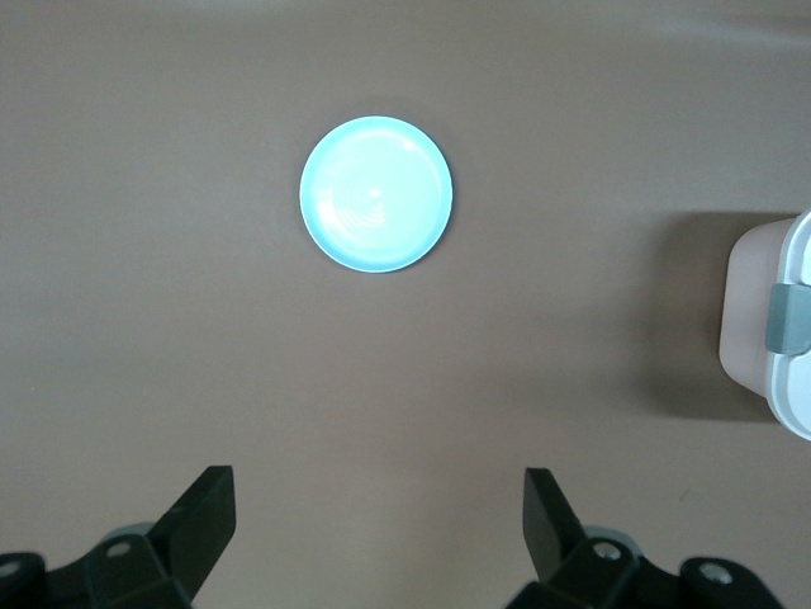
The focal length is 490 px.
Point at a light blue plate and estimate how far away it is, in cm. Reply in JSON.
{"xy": [376, 194], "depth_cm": 60.5}
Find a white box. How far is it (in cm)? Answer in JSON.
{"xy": [773, 324], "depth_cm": 45.6}
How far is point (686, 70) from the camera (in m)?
0.572
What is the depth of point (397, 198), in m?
0.604
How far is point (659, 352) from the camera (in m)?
0.611
